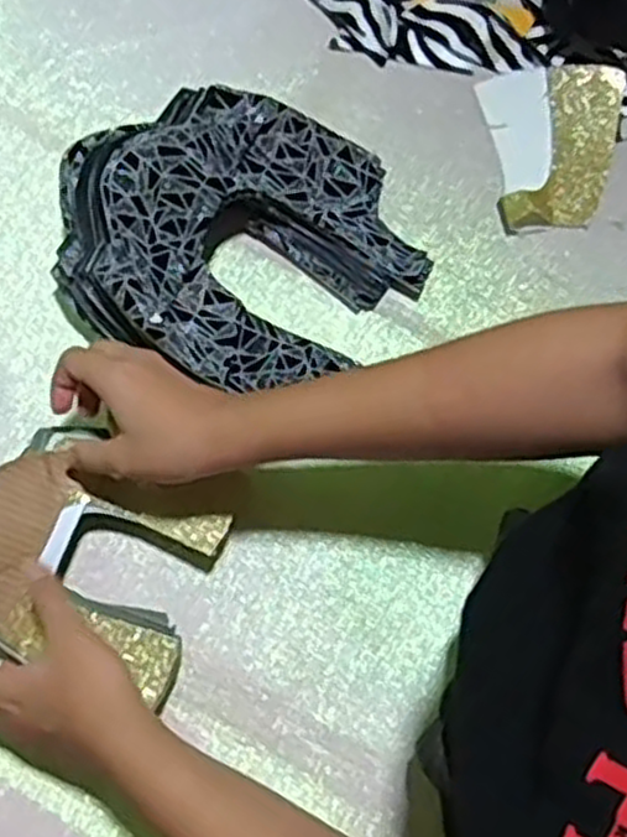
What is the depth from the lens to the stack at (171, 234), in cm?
58.3
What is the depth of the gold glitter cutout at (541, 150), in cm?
64.4
